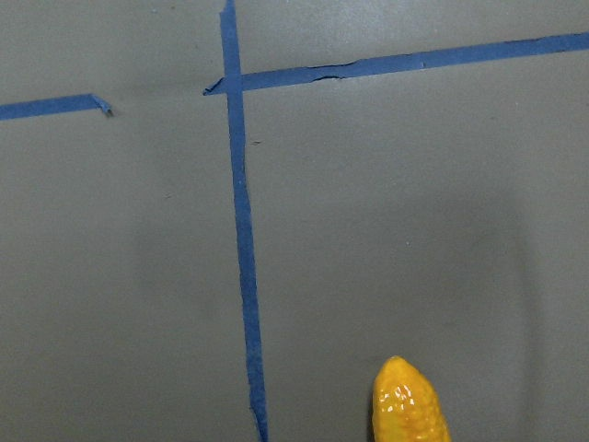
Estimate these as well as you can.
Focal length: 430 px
the surface at (121, 367) z distance from camera ... 25.9 centimetres
the surface at (112, 177) camera distance ... 26.4 centimetres
distance from camera to the surface at (352, 295) ... 25.0 centimetres
3D distance between the surface at (352, 295) and the surface at (504, 302) ... 8.7 centimetres
the surface at (238, 316) range from camera ... 25.5 centimetres
